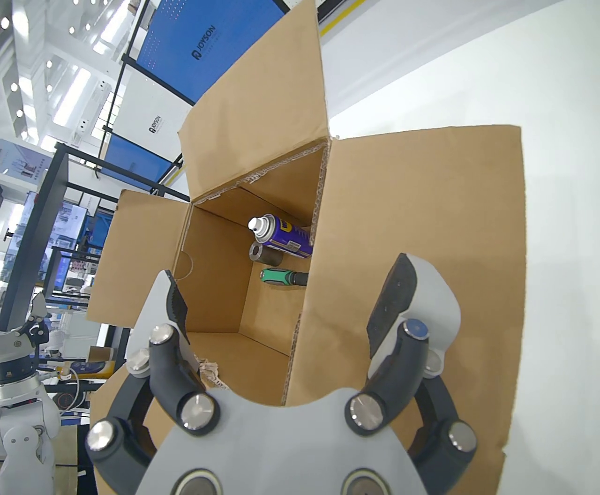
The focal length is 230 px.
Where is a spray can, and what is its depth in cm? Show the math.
Position in the image: (272, 231)
Edges: (275, 249), (287, 221)
Apparent size = √((287 − 275)² + (249 − 221)²) = 30 px
True size ≈ 4.3 cm
Distance from the camera = focal length × true size / apparent size = 230 × 4.3 / 30 = 33.0 cm
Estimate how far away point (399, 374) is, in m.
0.07
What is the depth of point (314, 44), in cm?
17.9
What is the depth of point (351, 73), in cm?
138.6
